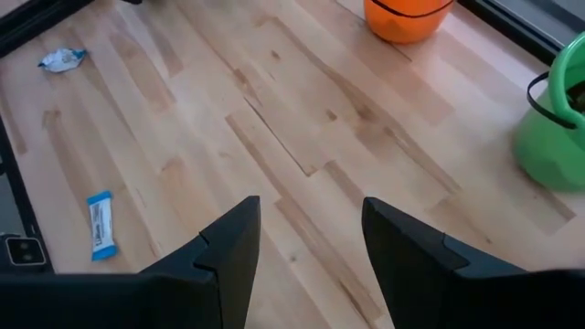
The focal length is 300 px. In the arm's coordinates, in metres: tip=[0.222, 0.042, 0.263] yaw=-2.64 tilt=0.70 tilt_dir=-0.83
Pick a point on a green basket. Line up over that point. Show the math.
Green basket: at (549, 141)
Where the gripper would land: (343, 248)
Offset right in the picture ≈ 0.210 m
Offset up in the picture ≈ 0.097 m
Picture right, in the arm's axes = (cos(yaw), sin(yaw)) = (cos(-2.64), sin(-2.64)) = (-0.877, -0.481)
Picture up, in the arm's axes = (-sin(yaw), cos(yaw)) = (0.481, -0.877)
Move = offset right · picture right + offset up · picture up = 0.210 · (-0.877, -0.481) + 0.097 · (0.481, -0.877) = (-0.138, -0.186) m
Goal = tip + move = (0.222, 0.042) + (-0.138, -0.186) = (0.084, -0.144) m
Distance to move = √((-0.138)² + (-0.186)²) = 0.232 m
Lined up already (within 0.02 m)? 0.232 ≥ 0.02, so no
